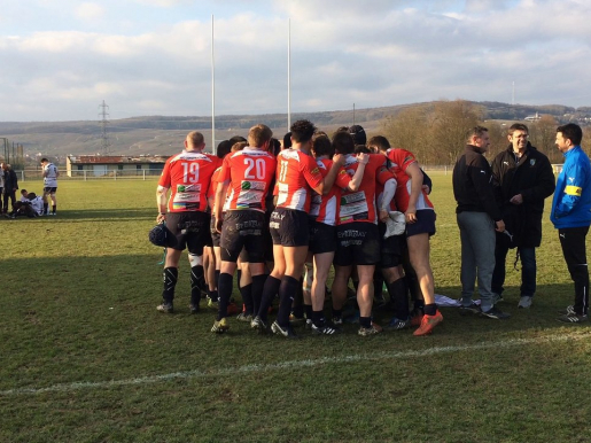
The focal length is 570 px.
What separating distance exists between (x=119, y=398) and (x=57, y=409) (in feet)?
1.36

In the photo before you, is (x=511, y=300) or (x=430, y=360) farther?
(x=511, y=300)

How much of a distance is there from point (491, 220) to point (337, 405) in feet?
10.5

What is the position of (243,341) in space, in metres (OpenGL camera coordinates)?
(-0.50, -1.15, -5.48)

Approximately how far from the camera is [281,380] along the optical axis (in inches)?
175

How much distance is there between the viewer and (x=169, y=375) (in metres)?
4.56

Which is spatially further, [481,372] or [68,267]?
[68,267]

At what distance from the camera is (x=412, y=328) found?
5914 millimetres

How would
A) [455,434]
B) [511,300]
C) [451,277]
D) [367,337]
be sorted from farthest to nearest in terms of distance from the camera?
[451,277]
[511,300]
[367,337]
[455,434]

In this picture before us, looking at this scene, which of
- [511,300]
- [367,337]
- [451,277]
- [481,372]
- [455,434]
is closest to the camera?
[455,434]

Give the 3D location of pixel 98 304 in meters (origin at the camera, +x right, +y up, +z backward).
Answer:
(-2.39, -1.01, -6.88)

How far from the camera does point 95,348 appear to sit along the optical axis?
527 centimetres

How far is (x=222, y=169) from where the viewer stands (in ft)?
19.7

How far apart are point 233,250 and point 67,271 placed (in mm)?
4487

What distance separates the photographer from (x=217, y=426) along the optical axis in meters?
3.68

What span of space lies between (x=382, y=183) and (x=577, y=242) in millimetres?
2281

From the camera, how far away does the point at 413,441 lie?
3453 mm

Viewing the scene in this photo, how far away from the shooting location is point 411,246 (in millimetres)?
5785

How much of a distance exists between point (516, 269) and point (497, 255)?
2425 mm

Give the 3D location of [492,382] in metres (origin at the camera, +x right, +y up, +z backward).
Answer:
(1.51, -1.24, -4.37)

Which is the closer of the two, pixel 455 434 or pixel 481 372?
pixel 455 434

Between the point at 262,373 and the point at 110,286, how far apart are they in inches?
160

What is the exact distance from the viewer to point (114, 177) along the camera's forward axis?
56.8m
